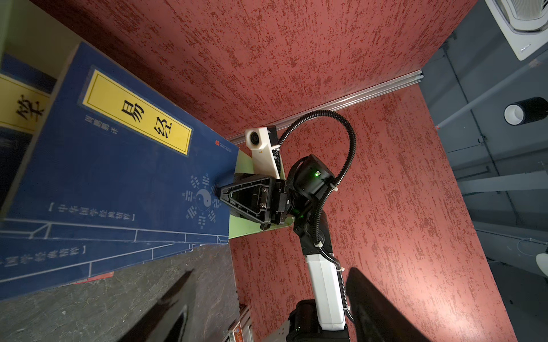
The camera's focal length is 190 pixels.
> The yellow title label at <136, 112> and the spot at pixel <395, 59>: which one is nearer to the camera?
the yellow title label at <136, 112>
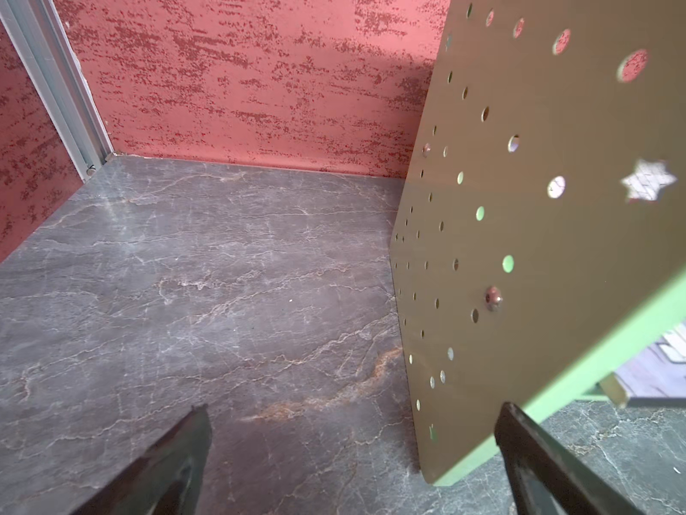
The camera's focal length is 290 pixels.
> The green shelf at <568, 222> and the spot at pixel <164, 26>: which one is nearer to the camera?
the green shelf at <568, 222>
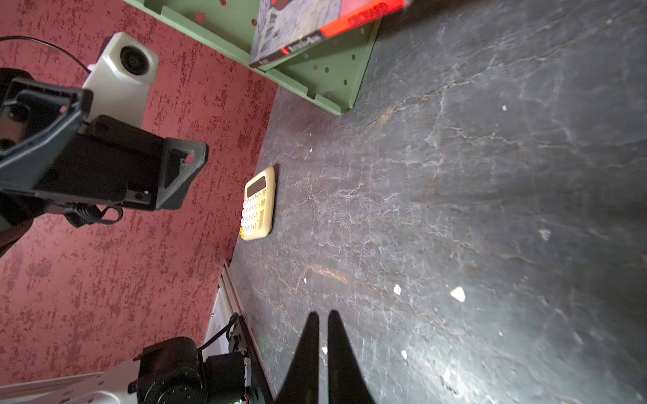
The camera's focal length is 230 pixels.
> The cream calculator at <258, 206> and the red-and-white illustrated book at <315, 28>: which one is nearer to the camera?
the red-and-white illustrated book
